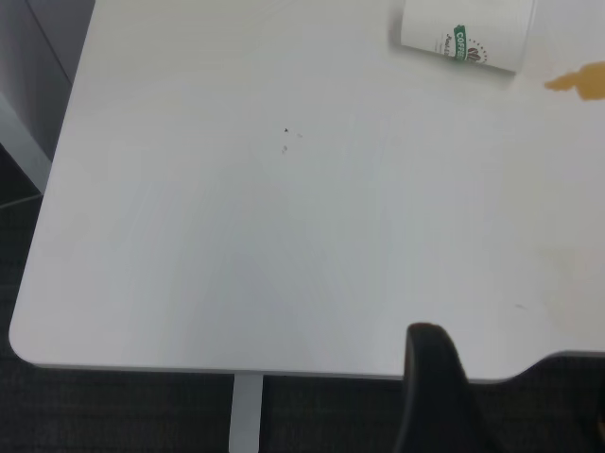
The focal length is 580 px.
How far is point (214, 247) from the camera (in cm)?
51.7
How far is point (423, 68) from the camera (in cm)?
60.8
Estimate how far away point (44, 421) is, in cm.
129.3
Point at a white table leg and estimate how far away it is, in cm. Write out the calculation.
Location: (244, 431)
Edge pixels: (231, 412), (260, 414)
Span in pixels = √((260 − 231)² + (414 − 412)²) = 29 px
Real span ≈ 6.4 cm
Distance from the camera = focal length × real span / span in pixels = 580 × 6.4 / 29 = 128.0 cm
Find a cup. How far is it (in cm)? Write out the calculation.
Location: (484, 32)
Edge pixels: (401, 35), (527, 35)
Span in pixels = 527 − 401 = 126 px
Real span ≈ 12.4 cm
Distance from the camera = focal length × real span / span in pixels = 580 × 12.4 / 126 = 57.1 cm
